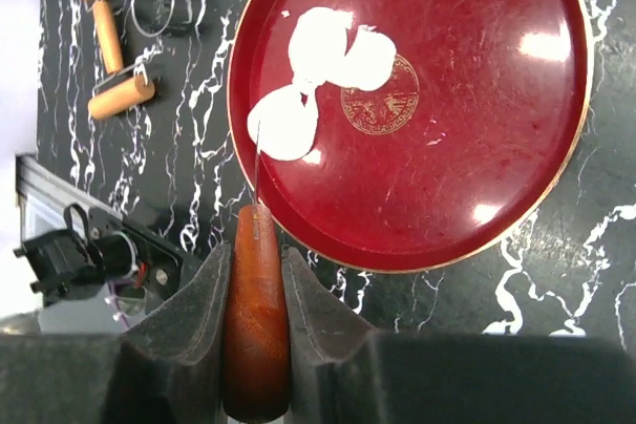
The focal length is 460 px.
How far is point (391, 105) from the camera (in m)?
0.382
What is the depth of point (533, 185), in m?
0.327
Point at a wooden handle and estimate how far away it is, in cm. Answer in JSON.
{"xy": [131, 91], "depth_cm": 54.6}
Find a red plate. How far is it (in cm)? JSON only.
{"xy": [438, 157], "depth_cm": 36.6}
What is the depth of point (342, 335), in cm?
7.8
